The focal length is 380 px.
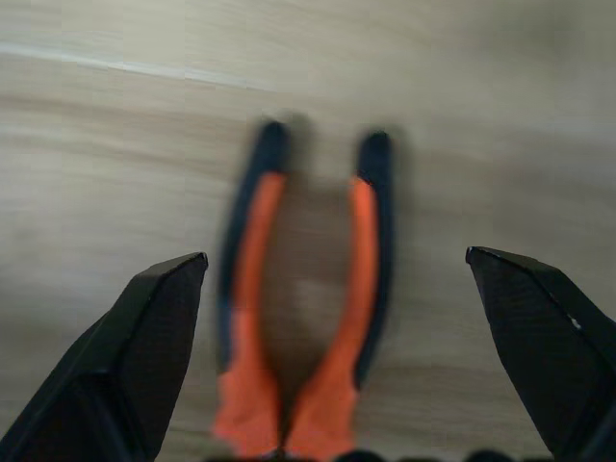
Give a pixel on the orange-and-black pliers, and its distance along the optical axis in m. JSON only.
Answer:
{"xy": [253, 288], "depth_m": 0.126}

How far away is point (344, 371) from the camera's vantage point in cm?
12.1

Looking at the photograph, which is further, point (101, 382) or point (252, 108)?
point (252, 108)

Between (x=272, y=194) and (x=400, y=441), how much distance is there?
0.318 ft

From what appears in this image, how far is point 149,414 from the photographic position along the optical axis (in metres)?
0.07

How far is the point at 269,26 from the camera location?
13.9 cm

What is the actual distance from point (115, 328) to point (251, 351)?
6.2 centimetres

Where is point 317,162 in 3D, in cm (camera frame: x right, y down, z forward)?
(0.5, -2.5, 13.7)

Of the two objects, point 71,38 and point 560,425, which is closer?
point 560,425

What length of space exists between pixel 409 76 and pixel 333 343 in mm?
100

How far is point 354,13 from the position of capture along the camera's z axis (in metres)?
0.14

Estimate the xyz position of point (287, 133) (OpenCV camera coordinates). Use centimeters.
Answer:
(-0.6, -3.5, 13.6)

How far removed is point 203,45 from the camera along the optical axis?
13.7 centimetres

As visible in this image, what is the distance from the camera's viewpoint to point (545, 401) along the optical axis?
0.07 meters

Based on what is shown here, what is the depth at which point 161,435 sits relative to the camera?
0.237 feet

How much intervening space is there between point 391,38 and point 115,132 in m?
0.11

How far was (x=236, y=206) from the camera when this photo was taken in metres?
0.13

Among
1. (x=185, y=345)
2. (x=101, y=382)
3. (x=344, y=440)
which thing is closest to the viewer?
(x=101, y=382)
